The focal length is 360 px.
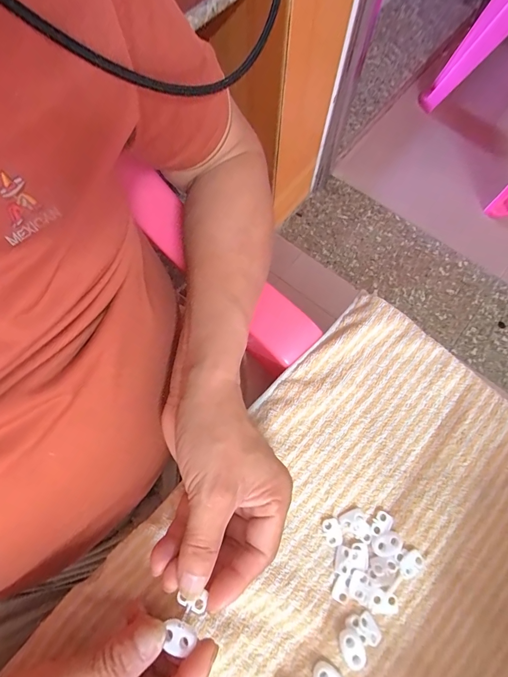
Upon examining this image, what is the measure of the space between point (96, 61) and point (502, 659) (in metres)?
0.443

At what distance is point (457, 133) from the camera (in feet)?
3.573

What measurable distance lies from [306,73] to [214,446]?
0.618 m

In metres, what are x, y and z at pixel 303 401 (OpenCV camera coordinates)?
(0.041, 0.052, 0.294)

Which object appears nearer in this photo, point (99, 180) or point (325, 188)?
point (99, 180)

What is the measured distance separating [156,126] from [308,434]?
0.835ft

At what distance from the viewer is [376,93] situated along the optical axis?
1.012 metres

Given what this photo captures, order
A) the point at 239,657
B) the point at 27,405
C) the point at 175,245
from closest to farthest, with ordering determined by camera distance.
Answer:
1. the point at 27,405
2. the point at 239,657
3. the point at 175,245

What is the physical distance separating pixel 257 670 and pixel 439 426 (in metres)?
0.220

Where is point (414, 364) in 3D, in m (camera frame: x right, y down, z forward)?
(0.139, 0.023, 0.309)

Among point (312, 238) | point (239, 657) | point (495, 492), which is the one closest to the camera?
point (239, 657)

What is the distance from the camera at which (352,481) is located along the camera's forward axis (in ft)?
0.921

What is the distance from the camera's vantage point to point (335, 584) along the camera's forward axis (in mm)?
258

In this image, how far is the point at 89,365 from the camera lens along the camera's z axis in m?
0.221

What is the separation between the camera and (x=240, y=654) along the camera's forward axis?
0.243 m

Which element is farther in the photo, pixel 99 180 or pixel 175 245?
pixel 175 245

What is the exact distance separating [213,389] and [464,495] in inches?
8.47

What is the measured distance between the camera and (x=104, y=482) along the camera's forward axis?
243 millimetres

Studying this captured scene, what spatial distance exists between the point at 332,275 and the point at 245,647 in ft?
2.626

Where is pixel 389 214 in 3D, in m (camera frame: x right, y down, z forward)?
(0.360, -0.330, 0.952)

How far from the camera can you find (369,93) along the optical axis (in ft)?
3.311

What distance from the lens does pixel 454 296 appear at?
895 millimetres

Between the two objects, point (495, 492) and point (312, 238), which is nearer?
point (495, 492)
